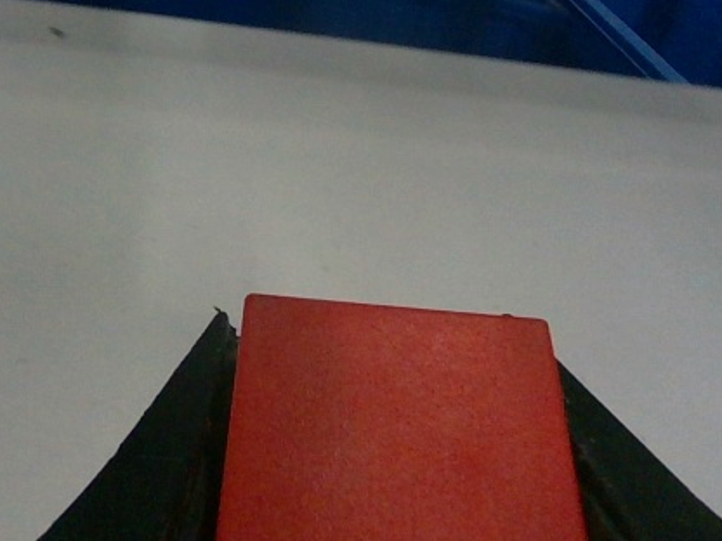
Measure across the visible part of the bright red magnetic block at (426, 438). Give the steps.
Real size ≈ 3.6 cm
Opposite edges: (229, 438), (568, 438)
Size in the image = 568 - 229 = 339 px
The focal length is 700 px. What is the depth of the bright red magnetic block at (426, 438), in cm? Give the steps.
Depth = focal length × real size / size in the image = 700 × 3.6 / 339 = 7.4 cm
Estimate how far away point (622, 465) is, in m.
0.072
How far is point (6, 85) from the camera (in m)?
0.288
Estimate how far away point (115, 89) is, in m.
0.301
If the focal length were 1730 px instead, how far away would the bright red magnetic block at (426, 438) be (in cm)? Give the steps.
Depth = focal length × real size / size in the image = 1730 × 3.6 / 339 = 18.4 cm
